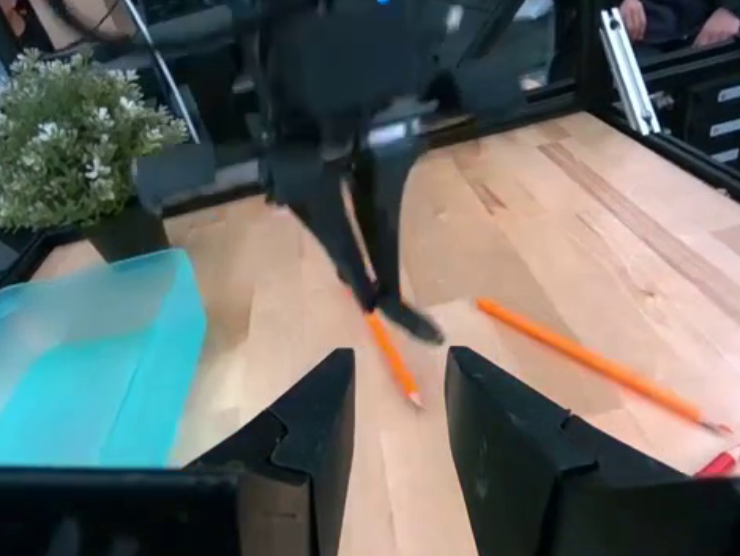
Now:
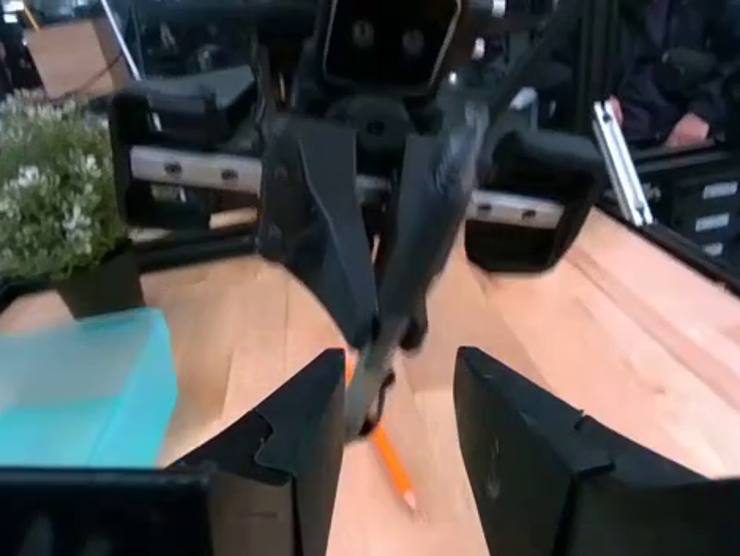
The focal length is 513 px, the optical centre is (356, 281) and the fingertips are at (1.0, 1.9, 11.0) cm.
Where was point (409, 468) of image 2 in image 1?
[412, 370]
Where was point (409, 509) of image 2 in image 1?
[414, 405]
